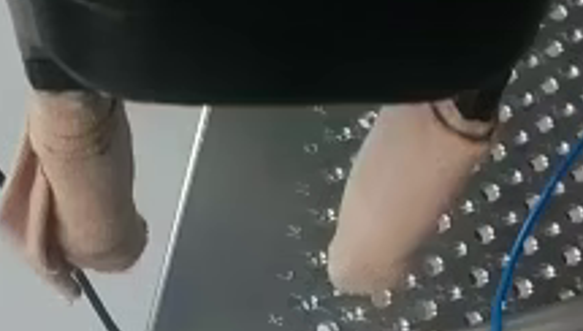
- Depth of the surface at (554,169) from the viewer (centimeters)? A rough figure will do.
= 40
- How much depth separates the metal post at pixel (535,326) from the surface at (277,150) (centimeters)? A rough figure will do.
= 13
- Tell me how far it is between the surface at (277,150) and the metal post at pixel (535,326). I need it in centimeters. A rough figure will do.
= 16
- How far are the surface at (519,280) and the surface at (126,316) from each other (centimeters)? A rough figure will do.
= 19
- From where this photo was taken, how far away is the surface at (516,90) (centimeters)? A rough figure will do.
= 41
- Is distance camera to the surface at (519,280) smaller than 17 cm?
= no
